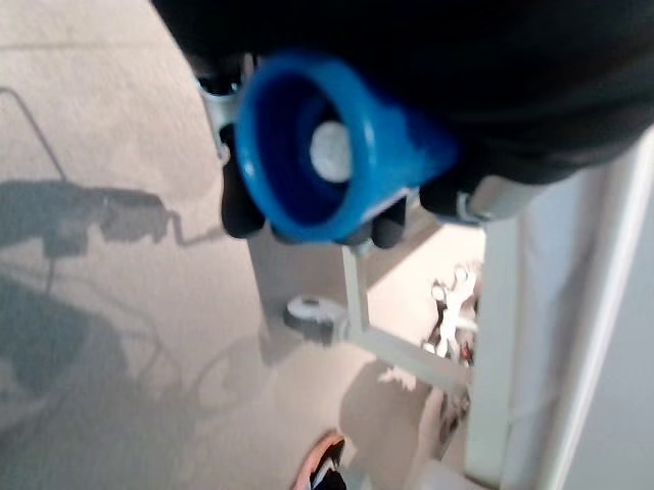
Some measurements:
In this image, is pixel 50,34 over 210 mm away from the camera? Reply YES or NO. YES
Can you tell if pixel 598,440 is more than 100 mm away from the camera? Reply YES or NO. YES
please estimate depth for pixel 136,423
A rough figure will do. The depth of pixel 136,423 is 523 mm.
